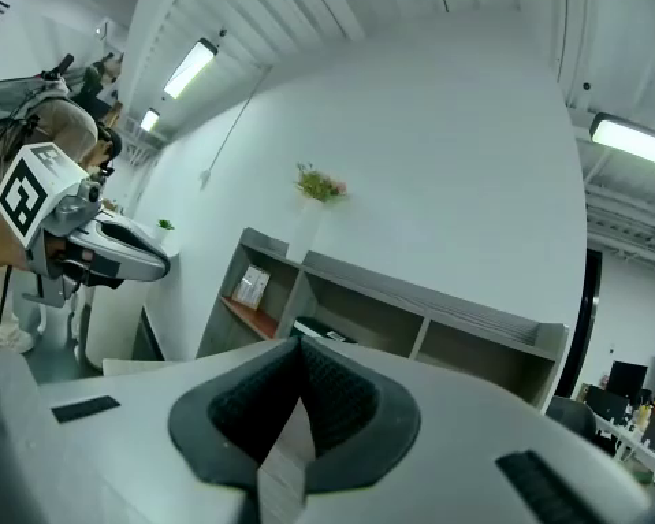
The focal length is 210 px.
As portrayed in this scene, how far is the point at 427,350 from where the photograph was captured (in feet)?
1.52

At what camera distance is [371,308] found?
56.2cm

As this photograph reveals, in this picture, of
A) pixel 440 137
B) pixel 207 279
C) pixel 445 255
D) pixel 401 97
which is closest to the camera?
pixel 445 255

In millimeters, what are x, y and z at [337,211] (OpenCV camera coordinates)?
(34, -172, 690)

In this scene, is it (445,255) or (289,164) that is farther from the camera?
(289,164)

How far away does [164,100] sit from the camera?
2.12 meters

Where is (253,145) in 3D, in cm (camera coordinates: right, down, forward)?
(-44.9, -71.9, 110.1)

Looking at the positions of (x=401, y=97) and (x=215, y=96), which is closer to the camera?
(x=401, y=97)

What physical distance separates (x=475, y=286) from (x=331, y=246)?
1.376 feet

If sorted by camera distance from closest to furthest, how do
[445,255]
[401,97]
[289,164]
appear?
[445,255]
[401,97]
[289,164]

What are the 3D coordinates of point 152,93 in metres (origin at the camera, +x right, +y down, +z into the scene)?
(-2.784, -2.678, 1.962)

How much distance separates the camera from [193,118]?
7.998 feet

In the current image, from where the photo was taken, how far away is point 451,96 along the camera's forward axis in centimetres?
55.0

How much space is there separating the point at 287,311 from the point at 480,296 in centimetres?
47.5

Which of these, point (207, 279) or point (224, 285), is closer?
point (224, 285)

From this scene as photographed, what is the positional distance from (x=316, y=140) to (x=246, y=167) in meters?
0.49

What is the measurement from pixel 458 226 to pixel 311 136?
29.15 inches

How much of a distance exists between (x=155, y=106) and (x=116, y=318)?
154.16 inches

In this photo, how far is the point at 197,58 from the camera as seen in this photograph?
1043 millimetres

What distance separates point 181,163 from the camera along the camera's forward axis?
1935mm

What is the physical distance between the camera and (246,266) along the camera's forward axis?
29.48 inches

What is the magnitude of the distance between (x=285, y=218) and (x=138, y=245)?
649 mm

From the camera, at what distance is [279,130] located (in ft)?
3.29
